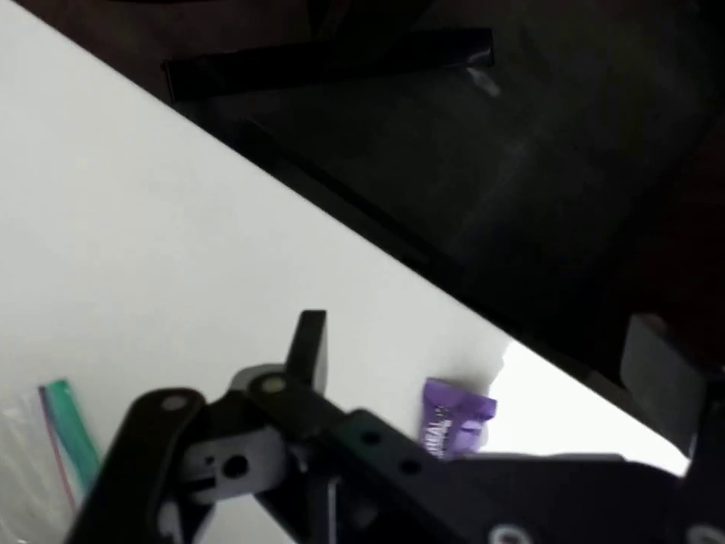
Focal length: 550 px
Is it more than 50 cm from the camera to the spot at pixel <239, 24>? yes
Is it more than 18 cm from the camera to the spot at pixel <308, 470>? no
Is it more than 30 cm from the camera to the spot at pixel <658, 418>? no
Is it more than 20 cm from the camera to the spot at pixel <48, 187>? yes
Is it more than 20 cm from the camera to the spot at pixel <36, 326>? yes
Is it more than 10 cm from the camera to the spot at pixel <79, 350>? yes
